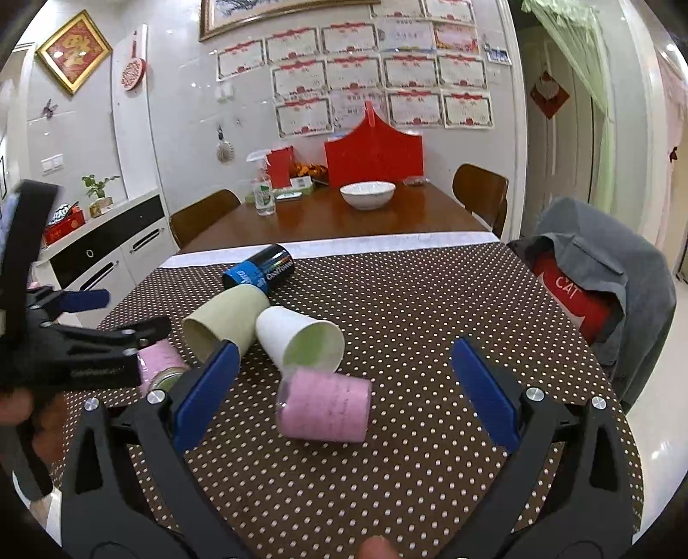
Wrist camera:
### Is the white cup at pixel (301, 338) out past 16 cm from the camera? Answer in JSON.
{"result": true}

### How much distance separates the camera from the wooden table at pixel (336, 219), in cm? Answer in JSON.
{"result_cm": 71.7}

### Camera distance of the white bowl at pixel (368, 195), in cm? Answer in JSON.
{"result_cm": 73.1}

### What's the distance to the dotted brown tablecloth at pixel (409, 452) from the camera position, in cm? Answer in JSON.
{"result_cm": 18.0}

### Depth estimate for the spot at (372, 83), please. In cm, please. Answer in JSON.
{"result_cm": 103.1}

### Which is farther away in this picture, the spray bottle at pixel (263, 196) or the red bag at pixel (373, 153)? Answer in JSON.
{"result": "red bag"}

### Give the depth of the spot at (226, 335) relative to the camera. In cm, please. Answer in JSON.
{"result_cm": 25.7}

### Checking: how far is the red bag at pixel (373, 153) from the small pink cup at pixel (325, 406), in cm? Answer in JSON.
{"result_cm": 103.9}

